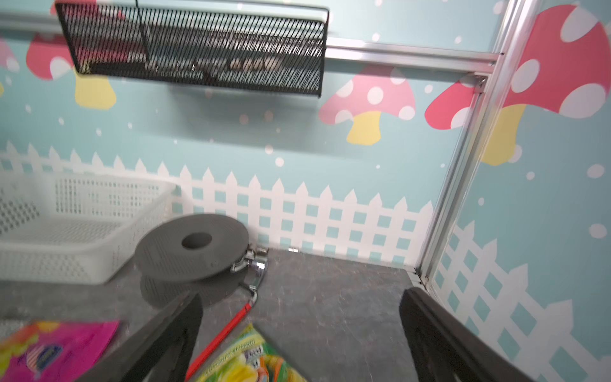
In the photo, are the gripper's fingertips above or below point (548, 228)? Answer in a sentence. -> In the photo, the gripper's fingertips are below point (548, 228).
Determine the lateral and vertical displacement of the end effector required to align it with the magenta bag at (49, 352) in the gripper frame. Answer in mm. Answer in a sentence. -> The in-plane displacement from the gripper axis to the magenta bag at (49, 352) amounts to 322 millimeters left and 212 millimeters down.
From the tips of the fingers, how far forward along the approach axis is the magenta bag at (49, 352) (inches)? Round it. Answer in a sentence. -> The along-axis distance from the fingertips to the magenta bag at (49, 352) works out to 4 inches.
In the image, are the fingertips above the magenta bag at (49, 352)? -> Yes.
